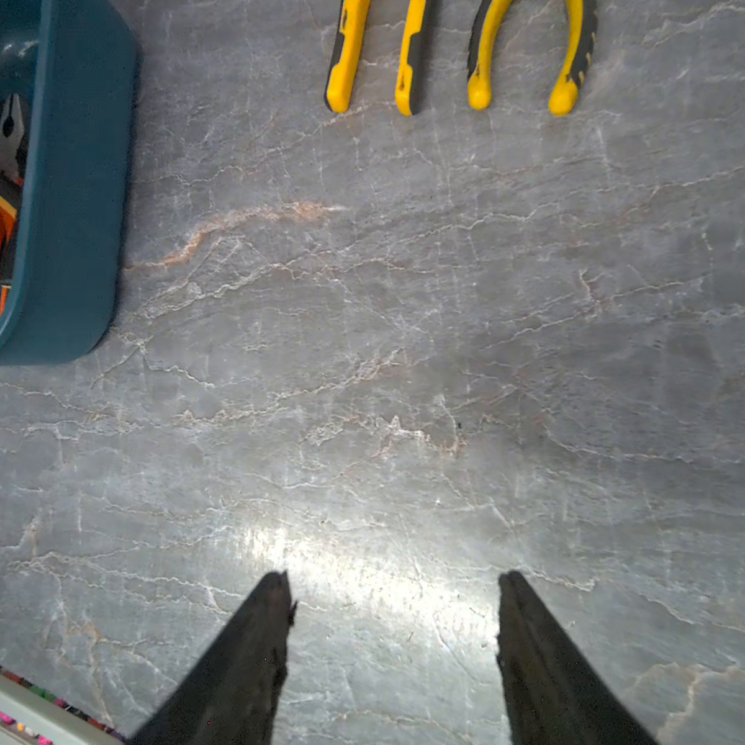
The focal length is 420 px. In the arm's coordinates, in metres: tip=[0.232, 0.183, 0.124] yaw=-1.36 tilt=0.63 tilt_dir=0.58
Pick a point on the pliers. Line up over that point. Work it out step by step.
Pliers: pixel (490, 27)
Spot straight below the gripper: (448, 503)
Error right in the image ≈ 0.024 m
Error up in the image ≈ 0.219 m
Image right, in the arm's axes = (cos(yaw), sin(yaw)) = (cos(-1.36), sin(-1.36)) = (0.209, -0.978)
Image up, in the arm's axes = (-sin(yaw), cos(yaw)) = (0.978, 0.209)
Move = error right × image right + error up × image up = 0.024 × (0.209, -0.978) + 0.219 × (0.978, 0.209) = (0.219, 0.022) m
Goal = tip + move = (0.232, 0.183) + (0.219, 0.022) = (0.451, 0.205) m
Length of the move = √(0.219² + 0.022²) = 0.220 m
Lined up before the move (within 0.02 m)? 0.220 ≥ 0.02, so no
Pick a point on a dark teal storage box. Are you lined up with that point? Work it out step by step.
Dark teal storage box: pixel (47, 50)
Spot straight below the gripper: (448, 503)
Error right in the image ≈ -0.193 m
Error up in the image ≈ 0.208 m
Image right, in the arm's axes = (cos(yaw), sin(yaw)) = (cos(-1.36), sin(-1.36)) = (0.209, -0.978)
Image up, in the arm's axes = (-sin(yaw), cos(yaw)) = (0.978, 0.209)
Move = error right × image right + error up × image up = -0.193 × (0.209, -0.978) + 0.208 × (0.978, 0.209) = (0.163, 0.232) m
Goal = tip + move = (0.232, 0.183) + (0.163, 0.232) = (0.395, 0.415) m
Length of the move = √(0.163² + 0.232²) = 0.284 m
Lined up (within 0.02 m)? 0.284 ≥ 0.02, so no
